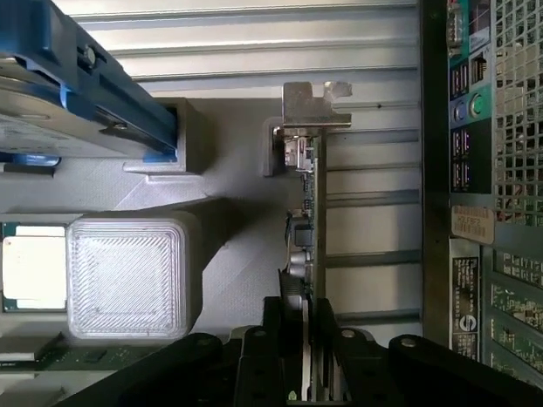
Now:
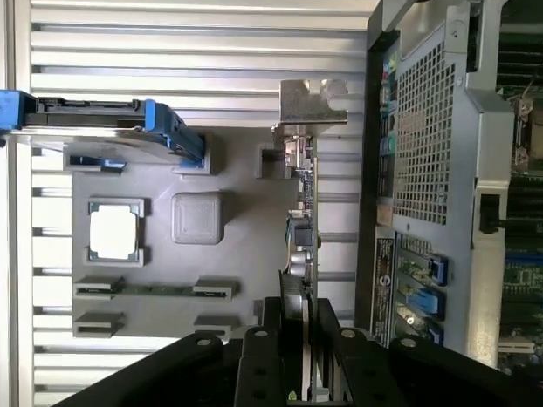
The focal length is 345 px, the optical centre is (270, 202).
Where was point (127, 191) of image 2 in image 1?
[64, 202]
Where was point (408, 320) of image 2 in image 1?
hidden
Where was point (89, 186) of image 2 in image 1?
[6, 196]
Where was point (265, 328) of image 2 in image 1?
on the gripper
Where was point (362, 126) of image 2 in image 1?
[418, 86]
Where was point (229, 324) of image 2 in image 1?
hidden
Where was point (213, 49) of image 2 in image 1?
out of view
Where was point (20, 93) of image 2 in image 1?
out of view
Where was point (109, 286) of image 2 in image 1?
[32, 356]
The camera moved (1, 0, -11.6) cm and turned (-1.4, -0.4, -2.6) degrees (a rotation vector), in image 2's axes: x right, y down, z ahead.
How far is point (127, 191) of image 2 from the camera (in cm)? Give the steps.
Match in image 1: (64, 202)
Lens distortion: small
Without the rotation = (64, 202) rotated by (1.4, 0.4, 2.6) degrees = (68, 184)
Parallax in x = 68 - 127 = -59 px
Pixels from centre = 68 - 270 = -202 px
Depth = (focal length · move right - pixels from centre · move ahead) / parallax = (345 · 1 - (-202) · (-11.6)) / (-59) = (345 - 2343.2) / (-59) = -1998.2 / (-59) = 33.9 cm
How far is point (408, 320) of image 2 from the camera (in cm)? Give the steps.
Match in image 1: hidden, so can't triangulate
Depth ≈ 28.0 cm
